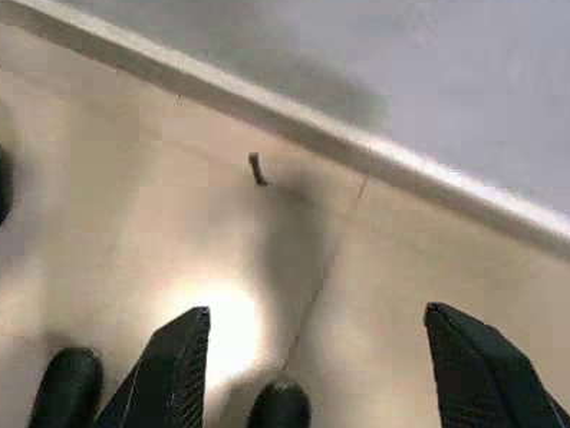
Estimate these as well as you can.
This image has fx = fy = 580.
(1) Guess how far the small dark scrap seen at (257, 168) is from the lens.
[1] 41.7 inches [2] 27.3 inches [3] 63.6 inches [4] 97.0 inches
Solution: 2
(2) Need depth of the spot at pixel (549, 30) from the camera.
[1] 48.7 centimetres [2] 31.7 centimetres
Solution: 2
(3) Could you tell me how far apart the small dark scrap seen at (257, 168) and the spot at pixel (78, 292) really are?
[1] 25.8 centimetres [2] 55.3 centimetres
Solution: 1
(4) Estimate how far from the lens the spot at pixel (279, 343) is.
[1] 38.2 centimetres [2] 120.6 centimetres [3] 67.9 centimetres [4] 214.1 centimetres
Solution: 3
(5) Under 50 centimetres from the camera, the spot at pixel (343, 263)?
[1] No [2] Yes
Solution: 1
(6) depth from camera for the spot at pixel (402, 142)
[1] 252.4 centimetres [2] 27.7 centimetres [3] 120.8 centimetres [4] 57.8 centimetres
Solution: 4
